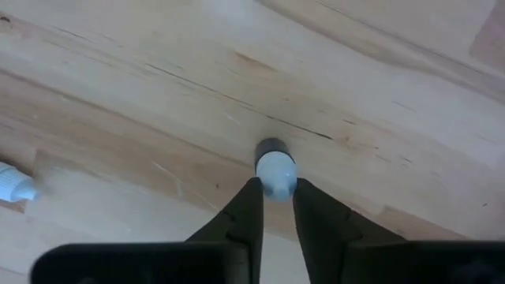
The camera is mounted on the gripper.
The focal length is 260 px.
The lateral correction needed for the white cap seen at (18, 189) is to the left.
